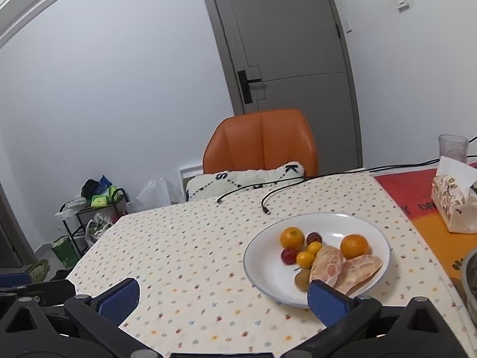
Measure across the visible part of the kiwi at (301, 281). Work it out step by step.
Real size ≈ 2.8 cm
Edges: (300, 290), (303, 268)
Size in the image = √((303 − 300)² + (290 − 268)²) = 22 px
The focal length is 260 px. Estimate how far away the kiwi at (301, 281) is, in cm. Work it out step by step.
Depth = focal length × real size ÷ size in the image = 260 × 2.8 ÷ 22 = 33.1 cm
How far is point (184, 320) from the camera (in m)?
0.34
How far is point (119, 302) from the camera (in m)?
0.10
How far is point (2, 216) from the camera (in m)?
2.09
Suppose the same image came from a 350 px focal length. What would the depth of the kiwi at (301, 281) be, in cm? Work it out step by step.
Depth = focal length × real size ÷ size in the image = 350 × 2.8 ÷ 22 = 44.5 cm
